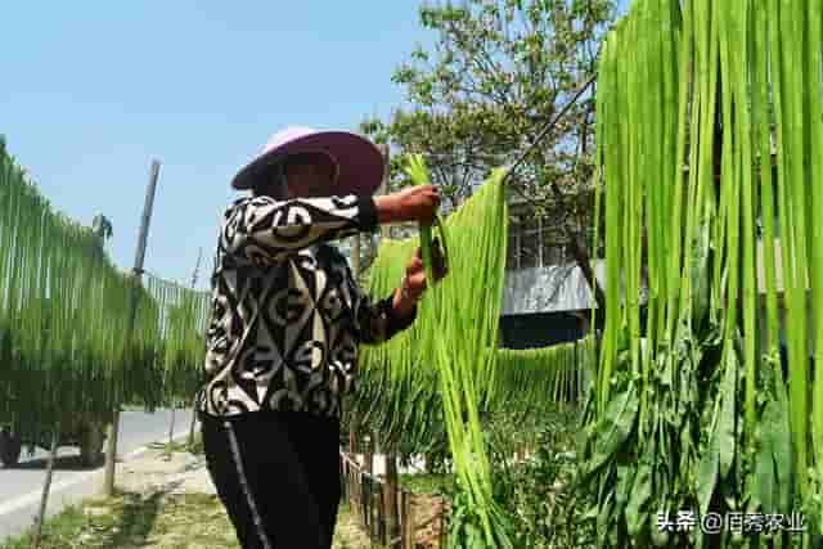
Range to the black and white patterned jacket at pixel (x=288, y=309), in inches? I'd say 129.8 inches.
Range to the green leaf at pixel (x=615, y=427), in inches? I'd say 104.2 inches.
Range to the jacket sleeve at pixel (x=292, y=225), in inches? I'd say 120.5 inches.
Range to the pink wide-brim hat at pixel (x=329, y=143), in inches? I'd say 141.0 inches.
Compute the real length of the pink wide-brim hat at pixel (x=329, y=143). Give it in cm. Roughly 40.9 centimeters.
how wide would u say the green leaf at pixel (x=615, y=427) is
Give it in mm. It's about 69 millimeters across.
